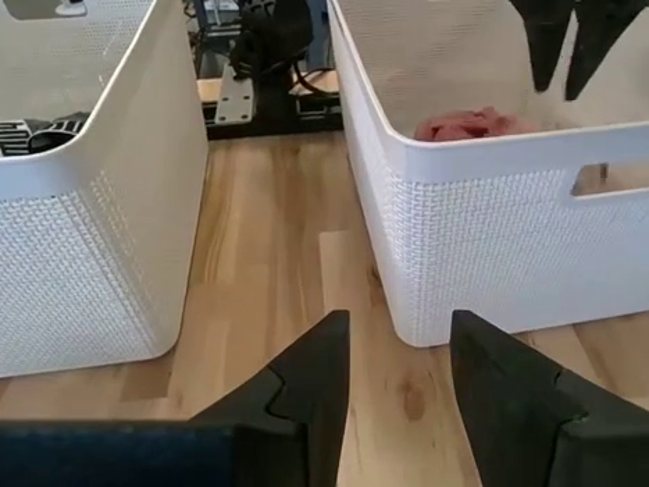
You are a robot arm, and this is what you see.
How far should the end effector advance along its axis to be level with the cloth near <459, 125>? The forward distance from the fingertips along the tool axis to the cloth near <459, 125> is 362 millimeters.
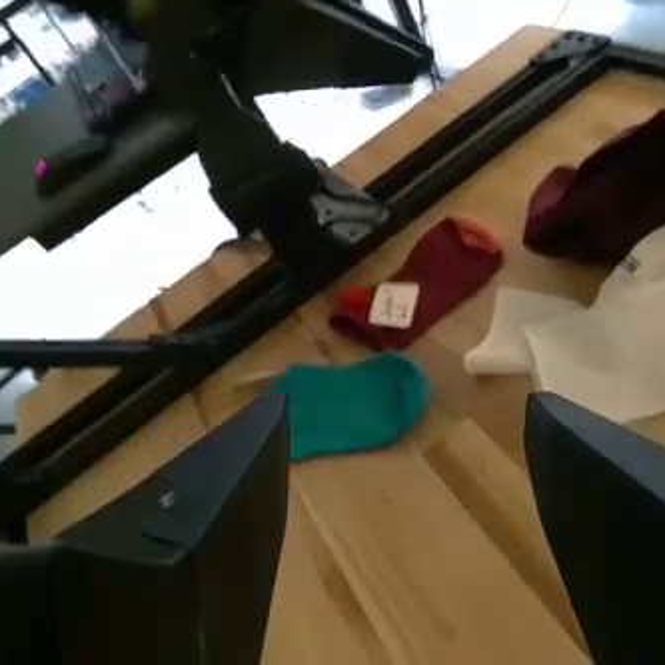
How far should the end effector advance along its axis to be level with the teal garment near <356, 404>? The forward distance from the fingertips along the tool axis to the teal garment near <356, 404> is 353 millimeters.
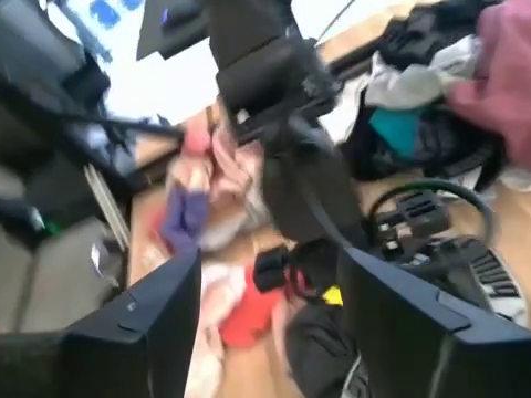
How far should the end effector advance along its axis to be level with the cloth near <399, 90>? The forward distance from the fingertips along the tool axis to the cloth near <399, 90> is 376 millimeters.
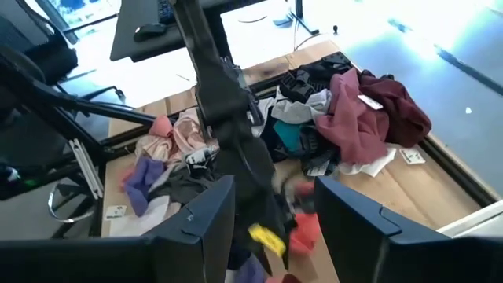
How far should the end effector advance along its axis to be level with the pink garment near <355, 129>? The forward distance from the fingertips along the tool axis to the pink garment near <355, 129> is 369 millimeters.
